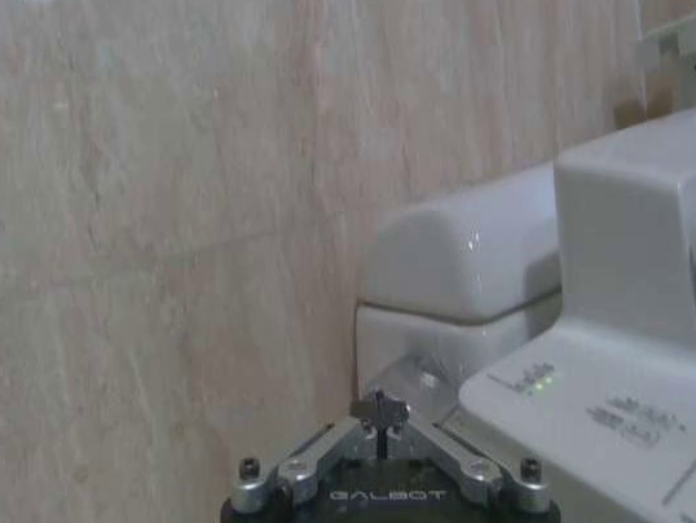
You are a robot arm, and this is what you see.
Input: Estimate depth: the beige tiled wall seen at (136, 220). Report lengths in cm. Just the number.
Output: 31.7
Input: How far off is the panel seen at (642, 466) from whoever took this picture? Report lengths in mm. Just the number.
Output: 139
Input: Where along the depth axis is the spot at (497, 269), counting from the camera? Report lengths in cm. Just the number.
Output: 26.4
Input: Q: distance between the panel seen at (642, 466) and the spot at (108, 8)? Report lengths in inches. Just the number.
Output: 14.9
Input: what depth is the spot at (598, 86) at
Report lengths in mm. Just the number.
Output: 662
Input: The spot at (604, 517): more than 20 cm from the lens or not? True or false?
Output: False
